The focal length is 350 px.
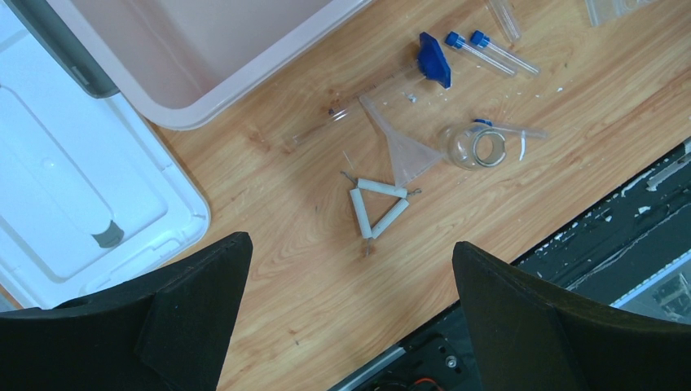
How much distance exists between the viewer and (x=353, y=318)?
1.355ft

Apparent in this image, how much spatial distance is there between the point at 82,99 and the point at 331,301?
33.3cm

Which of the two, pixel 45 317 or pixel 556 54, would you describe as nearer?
pixel 45 317

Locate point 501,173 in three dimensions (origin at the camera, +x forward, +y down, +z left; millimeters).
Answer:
(396, -28, -169)

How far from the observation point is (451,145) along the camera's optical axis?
33.9 centimetres

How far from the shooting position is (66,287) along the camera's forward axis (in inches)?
14.76

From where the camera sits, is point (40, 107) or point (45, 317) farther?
point (40, 107)

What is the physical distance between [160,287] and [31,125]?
1.283ft

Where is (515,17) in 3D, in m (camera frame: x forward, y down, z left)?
(0.367, -0.191, -0.172)

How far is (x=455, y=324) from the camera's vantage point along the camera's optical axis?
1.389 ft

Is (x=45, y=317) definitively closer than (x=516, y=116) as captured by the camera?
Yes

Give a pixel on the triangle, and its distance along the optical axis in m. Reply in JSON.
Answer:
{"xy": [377, 208], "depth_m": 0.390}

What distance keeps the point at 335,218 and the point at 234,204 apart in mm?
110

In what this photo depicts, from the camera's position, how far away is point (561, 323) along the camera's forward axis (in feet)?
0.233

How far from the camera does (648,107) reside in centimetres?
39.5

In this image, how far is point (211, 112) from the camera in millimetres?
223

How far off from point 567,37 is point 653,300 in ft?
1.119

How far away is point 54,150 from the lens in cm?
35.4
